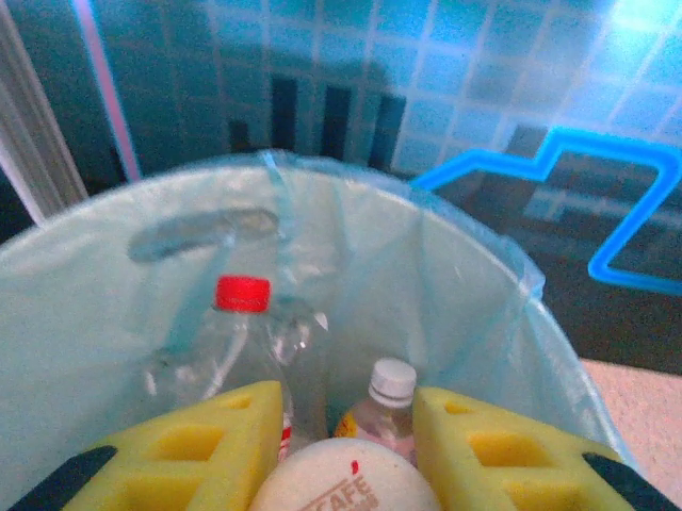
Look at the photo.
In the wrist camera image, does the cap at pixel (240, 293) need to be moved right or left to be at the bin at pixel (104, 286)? left
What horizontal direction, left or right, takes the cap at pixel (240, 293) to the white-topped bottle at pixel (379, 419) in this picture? right
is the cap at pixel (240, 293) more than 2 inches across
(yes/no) no
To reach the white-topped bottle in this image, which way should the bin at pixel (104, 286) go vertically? down
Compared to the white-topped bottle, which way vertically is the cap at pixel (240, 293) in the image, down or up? up
